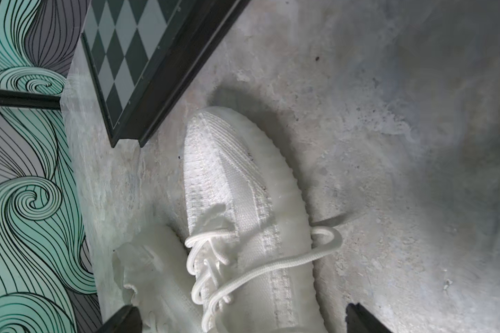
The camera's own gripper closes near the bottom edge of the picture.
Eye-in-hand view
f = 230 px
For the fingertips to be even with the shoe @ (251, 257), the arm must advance 52 mm.
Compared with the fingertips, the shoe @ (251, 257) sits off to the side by 8 mm right.
